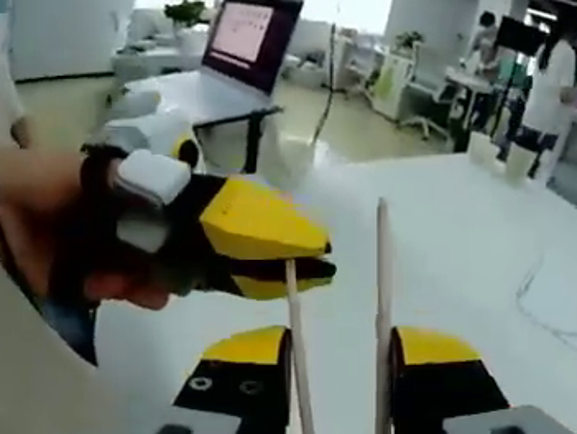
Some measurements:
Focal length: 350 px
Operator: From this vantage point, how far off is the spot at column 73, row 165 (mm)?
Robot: 163mm
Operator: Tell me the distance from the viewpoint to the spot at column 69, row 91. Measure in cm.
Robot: 317.6cm
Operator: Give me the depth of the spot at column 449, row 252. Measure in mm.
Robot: 568mm
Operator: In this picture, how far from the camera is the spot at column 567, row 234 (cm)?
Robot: 65.9cm
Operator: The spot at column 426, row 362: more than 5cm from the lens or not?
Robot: yes
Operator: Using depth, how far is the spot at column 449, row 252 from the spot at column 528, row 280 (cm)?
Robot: 16.2cm
